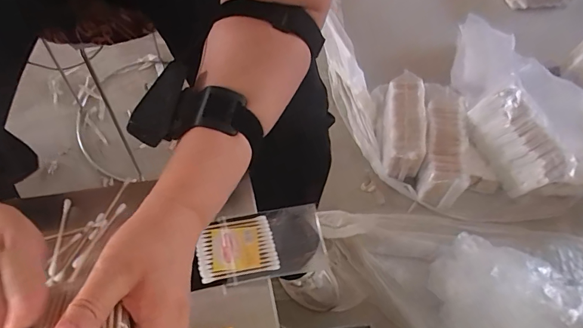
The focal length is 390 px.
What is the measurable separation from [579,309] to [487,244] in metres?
0.166

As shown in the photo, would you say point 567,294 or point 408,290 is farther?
point 408,290

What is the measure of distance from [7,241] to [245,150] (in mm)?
170

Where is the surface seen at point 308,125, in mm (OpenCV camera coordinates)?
(17, -42, 439)

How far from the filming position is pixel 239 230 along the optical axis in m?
0.369

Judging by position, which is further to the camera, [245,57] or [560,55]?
[560,55]

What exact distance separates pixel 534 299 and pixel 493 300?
0.060 m

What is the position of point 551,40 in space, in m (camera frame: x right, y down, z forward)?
(0.677, -0.323, 1.133)

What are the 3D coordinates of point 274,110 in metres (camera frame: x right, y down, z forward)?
(-0.015, -0.044, 0.328)

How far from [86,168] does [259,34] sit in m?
0.692

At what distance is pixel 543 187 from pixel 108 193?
33.37 inches

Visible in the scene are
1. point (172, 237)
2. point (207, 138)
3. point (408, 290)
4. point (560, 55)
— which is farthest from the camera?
point (560, 55)

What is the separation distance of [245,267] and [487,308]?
0.495 metres

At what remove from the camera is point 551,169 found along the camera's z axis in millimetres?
818

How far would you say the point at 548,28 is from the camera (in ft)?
3.773

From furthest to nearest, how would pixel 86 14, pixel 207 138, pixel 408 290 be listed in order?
pixel 408 290
pixel 86 14
pixel 207 138

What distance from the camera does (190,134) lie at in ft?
0.954

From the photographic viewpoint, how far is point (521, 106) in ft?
2.823

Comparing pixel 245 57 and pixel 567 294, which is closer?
pixel 245 57

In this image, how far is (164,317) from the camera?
0.225 meters

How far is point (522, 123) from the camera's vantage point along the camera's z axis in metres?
0.843

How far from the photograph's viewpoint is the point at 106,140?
880 millimetres

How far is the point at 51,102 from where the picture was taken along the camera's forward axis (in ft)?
2.933
